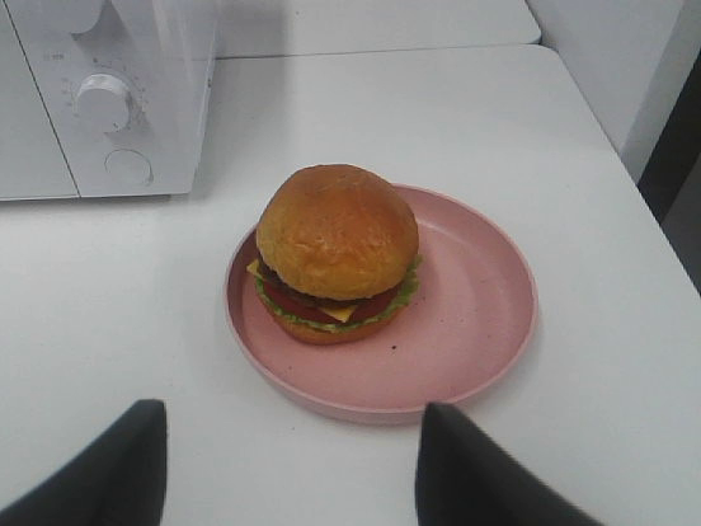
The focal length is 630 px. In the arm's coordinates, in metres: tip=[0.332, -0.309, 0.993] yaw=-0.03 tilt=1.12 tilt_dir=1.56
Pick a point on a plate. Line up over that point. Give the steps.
Plate: pixel (474, 319)
Going straight down, the gripper lands: below the picture
Gap right in the picture ≈ 0.111 m
Gap up in the picture ≈ 0.214 m
Picture right, in the arm's axes = (cos(yaw), sin(yaw)) = (cos(-0.03), sin(-0.03)) = (1.000, -0.030)
Picture up, in the arm's axes = (-sin(yaw), cos(yaw)) = (0.030, 1.000)
Move = gap right × picture right + gap up × picture up = 0.111 × (1.000, -0.030) + 0.214 × (0.030, 1.000) = (0.117, 0.211) m
Goal = tip + move = (0.332, -0.309) + (0.117, 0.211) = (0.449, -0.098) m
Length of the move = √(0.117² + 0.211²) = 0.241 m
Lined up before moving (within 0.02 m)? 0.241 ≥ 0.02, so no
